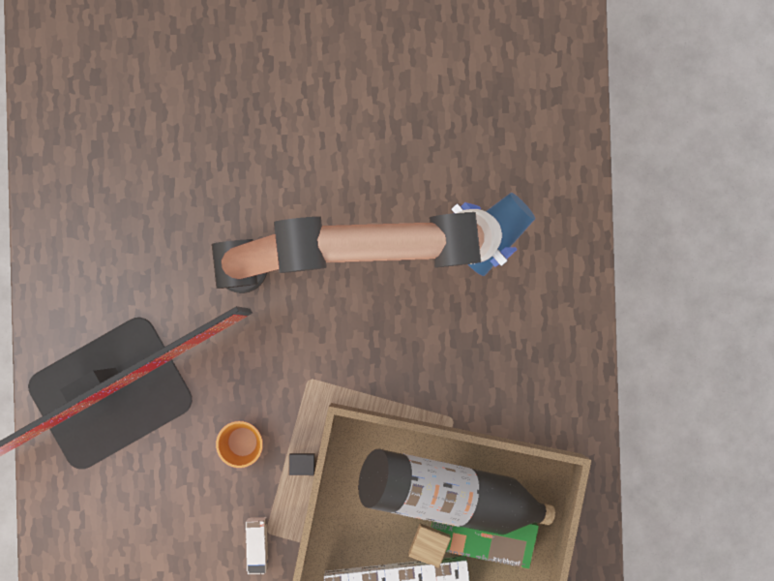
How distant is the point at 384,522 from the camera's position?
3.479 metres

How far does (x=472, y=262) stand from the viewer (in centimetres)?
292.6

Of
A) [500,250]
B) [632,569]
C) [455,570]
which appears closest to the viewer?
[500,250]

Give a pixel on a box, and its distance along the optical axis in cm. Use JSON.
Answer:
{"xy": [256, 545], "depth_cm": 340.6}

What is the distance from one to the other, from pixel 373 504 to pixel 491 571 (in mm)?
338

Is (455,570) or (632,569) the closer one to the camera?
(455,570)

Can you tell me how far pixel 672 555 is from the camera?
4267 millimetres

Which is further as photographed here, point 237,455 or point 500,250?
point 237,455

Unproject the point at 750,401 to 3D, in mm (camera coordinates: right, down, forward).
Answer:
(699, 213, 4273)

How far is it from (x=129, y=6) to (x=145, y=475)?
0.738 meters

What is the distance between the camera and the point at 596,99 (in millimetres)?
3495

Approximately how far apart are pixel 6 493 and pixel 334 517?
1023mm

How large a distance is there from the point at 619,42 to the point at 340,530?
1.286 meters

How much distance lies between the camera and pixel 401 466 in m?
3.225

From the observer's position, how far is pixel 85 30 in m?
3.496

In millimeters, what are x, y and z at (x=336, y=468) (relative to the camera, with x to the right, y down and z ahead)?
(-80, 278, 3480)

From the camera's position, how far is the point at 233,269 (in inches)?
127.03

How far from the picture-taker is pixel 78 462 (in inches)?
136.75
